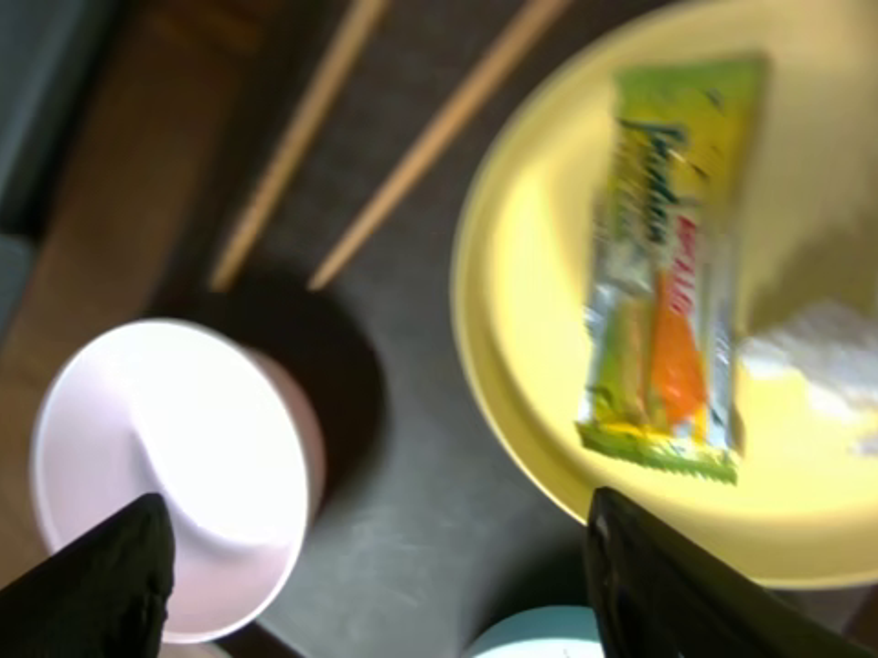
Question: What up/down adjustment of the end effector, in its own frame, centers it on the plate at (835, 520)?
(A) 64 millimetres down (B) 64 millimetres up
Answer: (A)

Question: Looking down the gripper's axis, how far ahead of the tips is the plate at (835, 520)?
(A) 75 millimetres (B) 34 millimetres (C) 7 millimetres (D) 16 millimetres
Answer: (A)

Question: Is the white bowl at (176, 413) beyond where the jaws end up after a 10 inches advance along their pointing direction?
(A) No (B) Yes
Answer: (A)

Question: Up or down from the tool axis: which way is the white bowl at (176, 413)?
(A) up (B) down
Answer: (B)

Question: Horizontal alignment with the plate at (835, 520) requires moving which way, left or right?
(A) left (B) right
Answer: (B)

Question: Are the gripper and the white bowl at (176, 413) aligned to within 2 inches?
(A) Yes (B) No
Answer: (B)

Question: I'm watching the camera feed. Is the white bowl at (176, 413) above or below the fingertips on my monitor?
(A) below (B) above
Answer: (B)

